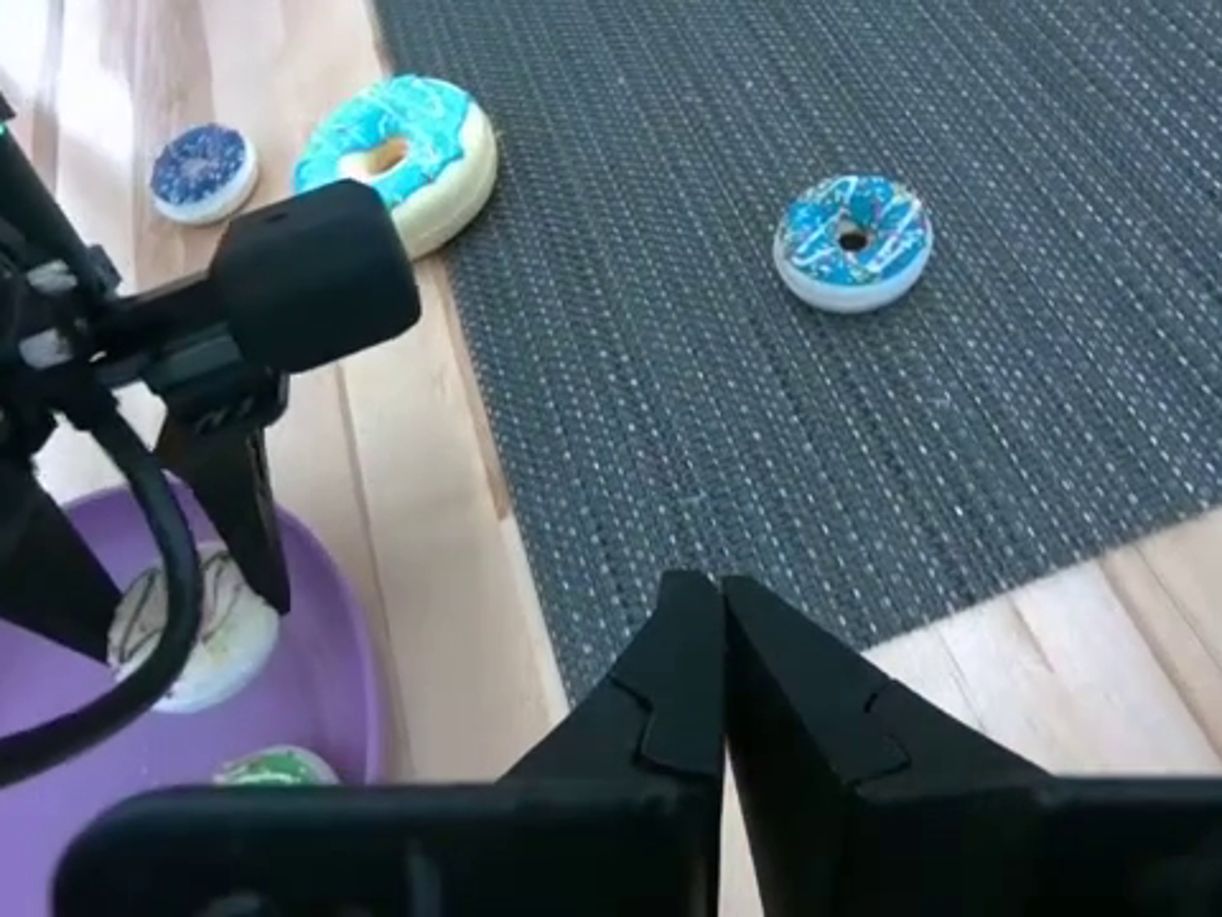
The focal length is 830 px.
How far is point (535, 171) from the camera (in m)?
0.328
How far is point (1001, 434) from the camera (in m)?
0.235
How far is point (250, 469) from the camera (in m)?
0.204
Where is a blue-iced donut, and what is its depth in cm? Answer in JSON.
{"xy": [854, 230], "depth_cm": 26.8}
